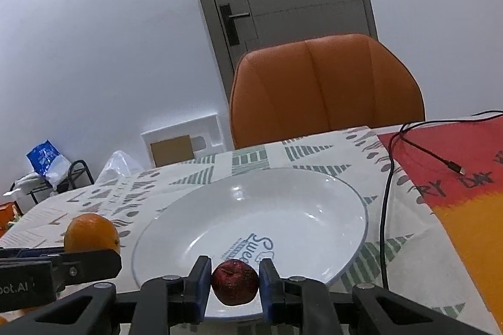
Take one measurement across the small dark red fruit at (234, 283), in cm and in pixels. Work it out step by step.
Actual span ≈ 1.8 cm
Edges: (231, 259), (238, 305)
Span in pixels = √((238 − 231)² + (305 − 259)²) = 47 px
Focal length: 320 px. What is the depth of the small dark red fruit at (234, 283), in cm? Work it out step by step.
Depth = focal length × actual span / span in pixels = 320 × 1.8 / 47 = 12.3 cm
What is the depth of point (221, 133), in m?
1.76
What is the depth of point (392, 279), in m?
0.21
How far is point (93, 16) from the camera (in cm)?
149.7
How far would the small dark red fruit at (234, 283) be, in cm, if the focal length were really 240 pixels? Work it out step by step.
Depth = focal length × actual span / span in pixels = 240 × 1.8 / 47 = 9.2 cm
